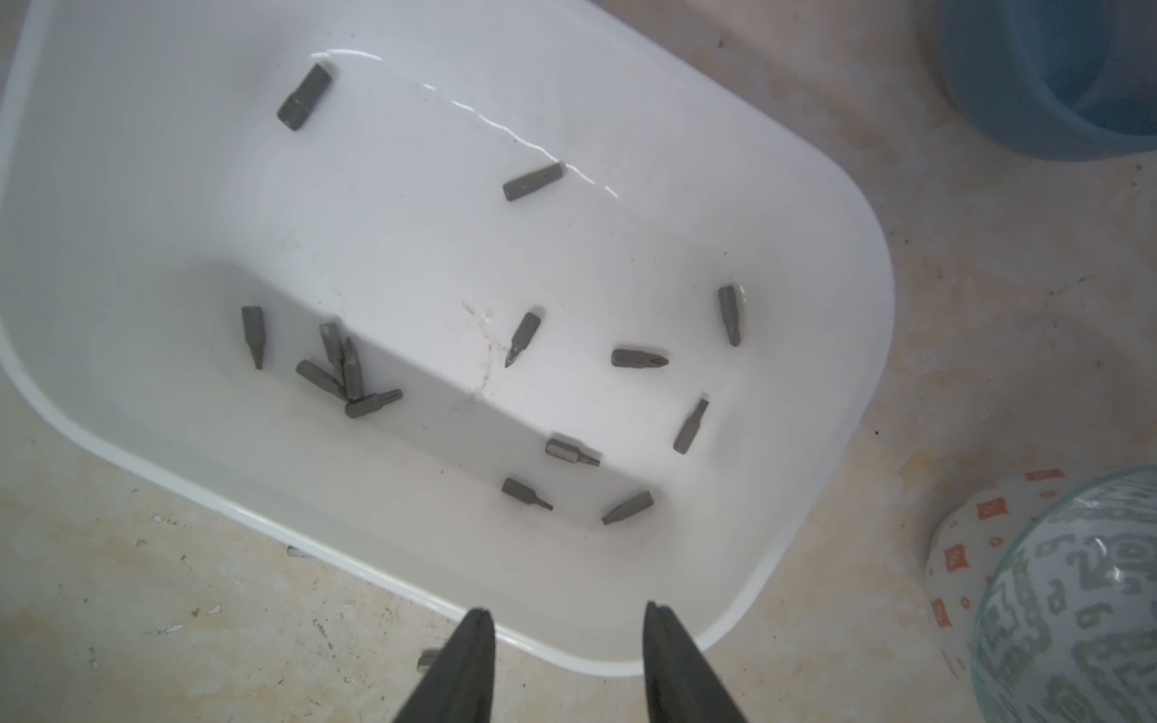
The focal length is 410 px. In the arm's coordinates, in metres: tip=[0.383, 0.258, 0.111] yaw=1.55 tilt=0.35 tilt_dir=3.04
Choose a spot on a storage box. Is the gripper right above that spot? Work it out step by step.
Storage box: pixel (864, 312)
Going straight down, the gripper lands at: (568, 469)
Gap right in the picture: about 0.088 m
Gap up in the picture: about 0.066 m
Picture right, in the arm's axes = (cos(yaw), sin(yaw)) = (cos(1.55), sin(1.55)) = (0.021, 1.000)
Picture up, in the arm's axes = (-sin(yaw), cos(yaw)) = (-1.000, 0.021)
Move = gap right * picture right + gap up * picture up = 0.088 * (0.021, 1.000) + 0.066 * (-1.000, 0.021) = (-0.064, 0.089) m
Target = tip + move = (0.383, 0.258) + (-0.064, 0.089) = (0.319, 0.347) m
Distance to move = sqrt((-0.064)^2 + 0.089^2) = 0.110 m
Lined up (within 0.02 m)? 0.110 >= 0.02, so no
